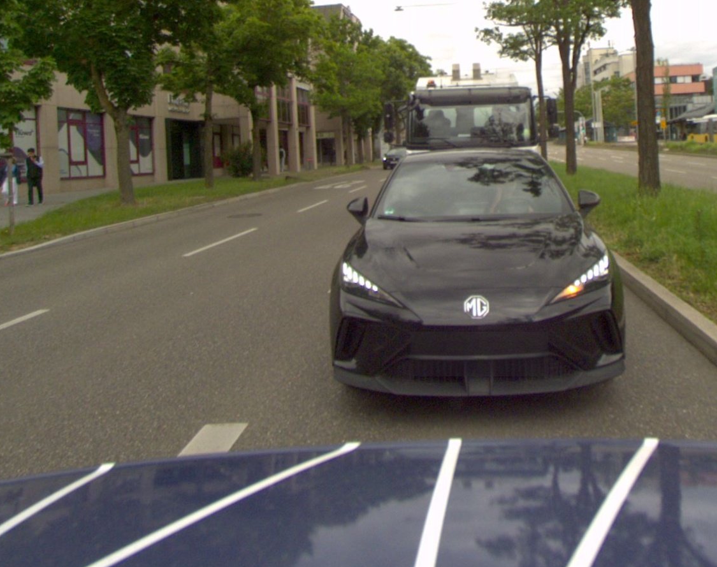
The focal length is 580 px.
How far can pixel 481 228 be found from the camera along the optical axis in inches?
174

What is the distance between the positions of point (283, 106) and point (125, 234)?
27.4 meters

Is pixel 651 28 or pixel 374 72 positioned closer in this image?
pixel 651 28

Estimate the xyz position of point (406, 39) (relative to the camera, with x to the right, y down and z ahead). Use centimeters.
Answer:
(573, -2914, 6594)

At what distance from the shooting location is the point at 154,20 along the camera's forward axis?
16.7m

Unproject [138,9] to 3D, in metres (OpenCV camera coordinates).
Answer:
(-6.09, -7.67, 16.23)

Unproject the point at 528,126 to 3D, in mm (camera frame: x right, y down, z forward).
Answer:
(3035, -2741, 9693)

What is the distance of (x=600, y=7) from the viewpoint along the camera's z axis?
15383mm

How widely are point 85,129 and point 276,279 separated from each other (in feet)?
74.5

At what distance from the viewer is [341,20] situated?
47.9 meters

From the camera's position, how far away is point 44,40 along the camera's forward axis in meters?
16.8

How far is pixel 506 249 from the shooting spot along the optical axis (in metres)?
3.85

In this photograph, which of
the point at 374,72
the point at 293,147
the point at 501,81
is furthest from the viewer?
the point at 293,147

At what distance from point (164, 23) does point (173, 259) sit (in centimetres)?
1011

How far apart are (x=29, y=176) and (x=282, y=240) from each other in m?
12.1

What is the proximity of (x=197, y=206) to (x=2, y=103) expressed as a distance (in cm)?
595

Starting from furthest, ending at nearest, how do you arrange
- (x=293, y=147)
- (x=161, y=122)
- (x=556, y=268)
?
(x=293, y=147), (x=161, y=122), (x=556, y=268)

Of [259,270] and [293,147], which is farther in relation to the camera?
[293,147]

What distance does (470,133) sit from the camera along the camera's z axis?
1018 cm

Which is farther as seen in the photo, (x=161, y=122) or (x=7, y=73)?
(x=161, y=122)

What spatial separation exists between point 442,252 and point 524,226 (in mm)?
1488

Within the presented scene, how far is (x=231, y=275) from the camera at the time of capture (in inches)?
340

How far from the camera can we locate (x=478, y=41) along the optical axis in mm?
19661
